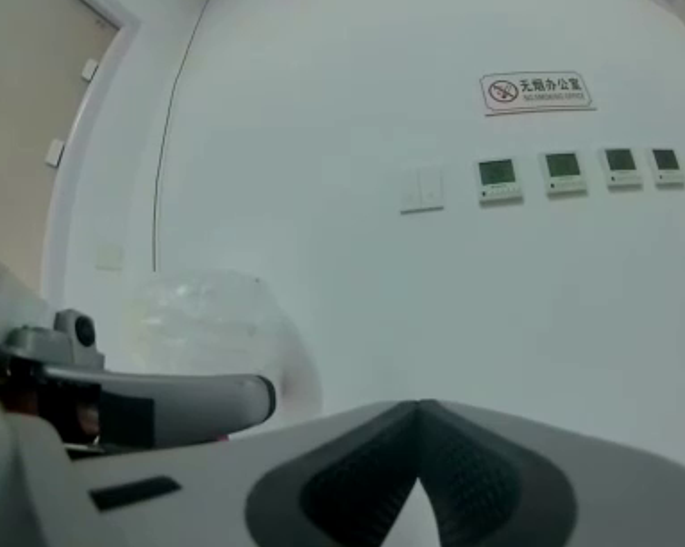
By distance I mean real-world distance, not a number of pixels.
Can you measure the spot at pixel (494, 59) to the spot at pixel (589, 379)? ~28.4 in.
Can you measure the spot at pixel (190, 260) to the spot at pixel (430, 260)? ~24.6 in.
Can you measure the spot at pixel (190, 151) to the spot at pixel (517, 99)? ~36.2 in.
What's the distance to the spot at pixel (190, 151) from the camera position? ~31.2 in.
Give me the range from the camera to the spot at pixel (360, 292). ~20.5 in.
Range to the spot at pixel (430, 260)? ~18.6 in.
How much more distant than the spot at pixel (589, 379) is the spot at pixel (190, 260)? ~15.4 in.
